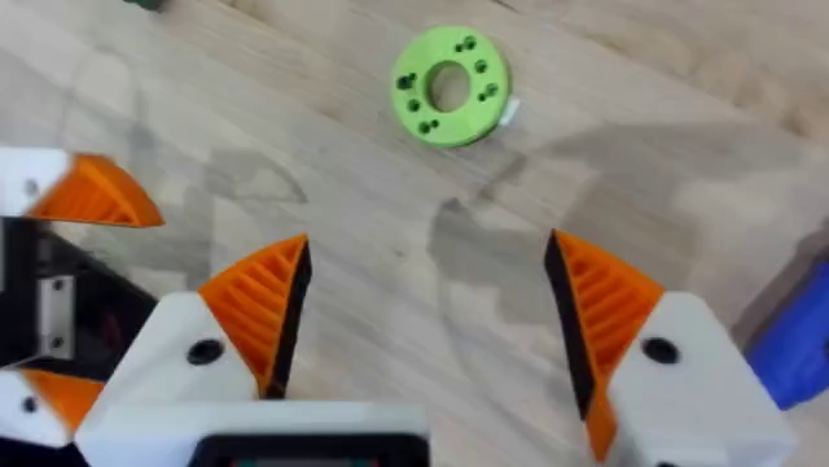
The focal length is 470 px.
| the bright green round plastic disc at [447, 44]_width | 9 cm. |
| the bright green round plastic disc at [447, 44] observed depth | 35 cm. |
